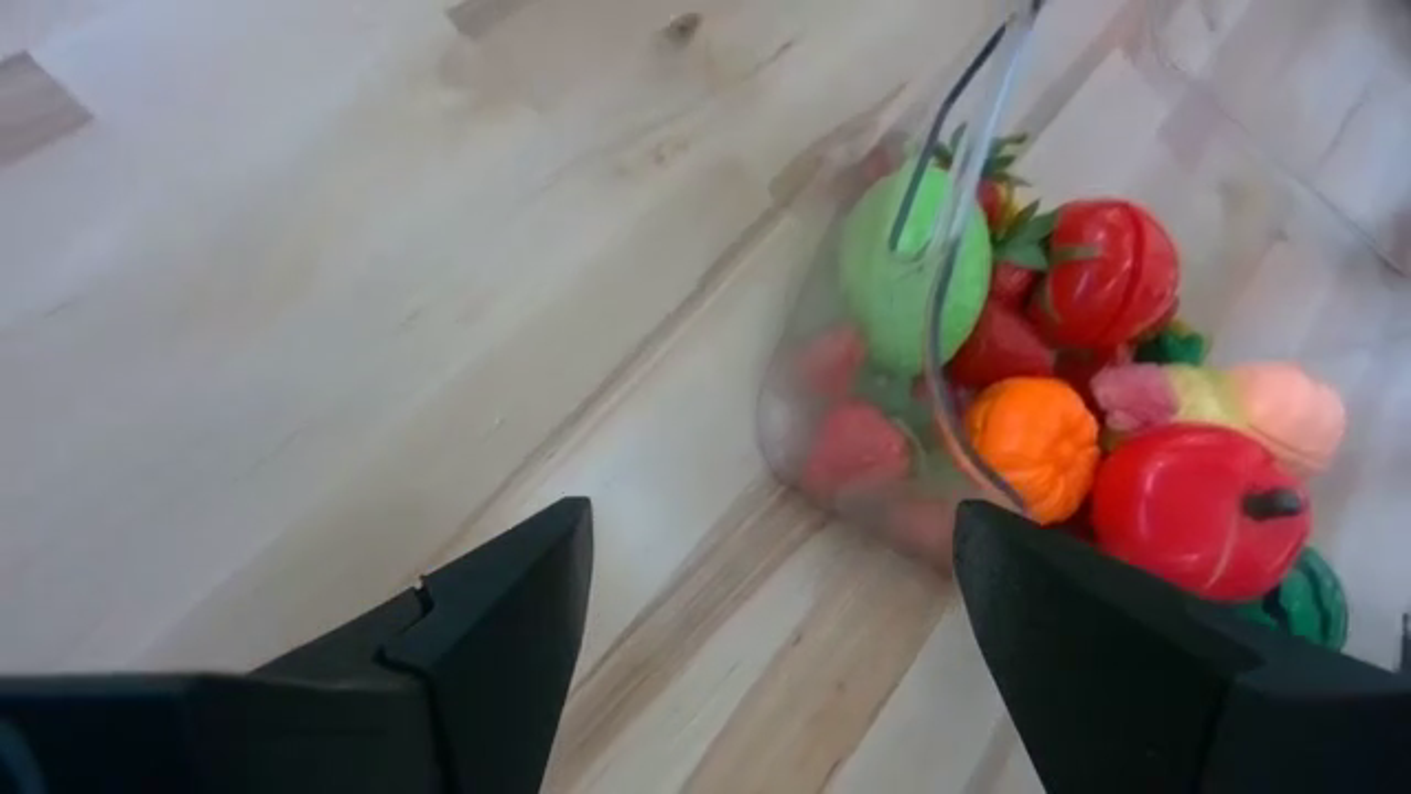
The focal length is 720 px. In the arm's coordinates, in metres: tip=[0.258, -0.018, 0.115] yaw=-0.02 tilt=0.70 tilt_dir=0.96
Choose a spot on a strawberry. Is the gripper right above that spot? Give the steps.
Strawberry: pixel (860, 455)
Spot straight below the gripper: (580, 544)
Offset right in the image ≈ 0.078 m
Offset up in the image ≈ 0.028 m
Image right, in the arm's axes = (cos(yaw), sin(yaw)) = (cos(-0.02), sin(-0.02)) = (1.000, -0.020)
Image up, in the arm's axes = (-sin(yaw), cos(yaw)) = (0.020, 1.000)
Move = offset right × image right + offset up × image up = 0.078 × (1.000, -0.020) + 0.028 × (0.020, 1.000) = (0.079, 0.026) m
Goal = tip + move = (0.258, -0.018) + (0.079, 0.026) = (0.337, 0.008) m
Length of the move = √(0.079² + 0.026²) = 0.083 m
Lined up (within 0.02 m)? 0.083 ≥ 0.02, so no
